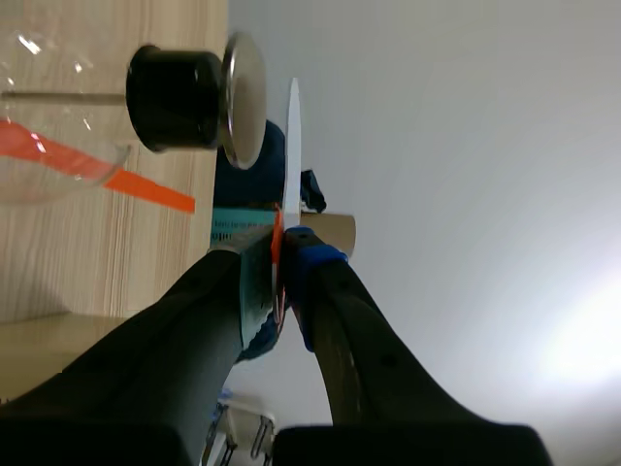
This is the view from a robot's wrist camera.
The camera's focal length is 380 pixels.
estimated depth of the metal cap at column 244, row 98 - 0.130 meters
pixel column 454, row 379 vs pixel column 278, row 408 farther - pixel column 278, row 408
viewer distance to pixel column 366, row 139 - 1.034 meters
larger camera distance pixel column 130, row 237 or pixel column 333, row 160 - pixel column 333, row 160
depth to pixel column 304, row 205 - 0.656 meters
